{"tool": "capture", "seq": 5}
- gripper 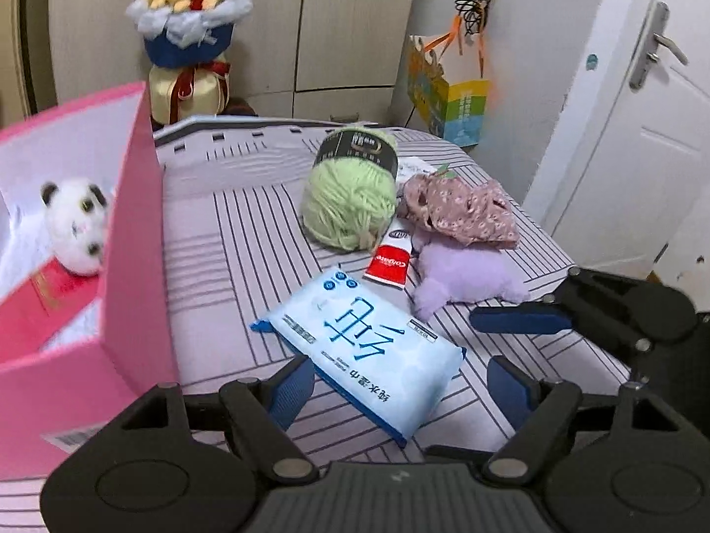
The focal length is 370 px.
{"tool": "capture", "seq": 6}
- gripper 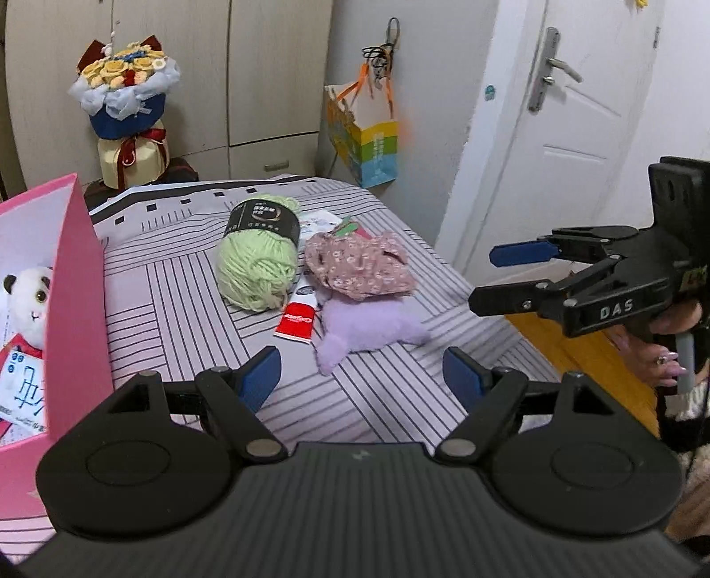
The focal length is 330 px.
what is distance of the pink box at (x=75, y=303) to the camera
17.4 cm
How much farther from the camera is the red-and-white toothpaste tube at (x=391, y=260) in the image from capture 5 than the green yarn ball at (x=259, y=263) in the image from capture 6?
4.4 cm
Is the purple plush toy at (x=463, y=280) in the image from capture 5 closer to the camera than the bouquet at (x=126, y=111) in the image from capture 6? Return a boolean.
true
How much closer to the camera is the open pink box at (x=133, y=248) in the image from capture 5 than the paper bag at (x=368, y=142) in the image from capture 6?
58.5 cm
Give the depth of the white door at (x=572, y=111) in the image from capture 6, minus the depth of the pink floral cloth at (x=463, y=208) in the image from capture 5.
42.0 cm
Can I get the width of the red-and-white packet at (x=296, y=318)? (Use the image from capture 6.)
3.0 cm
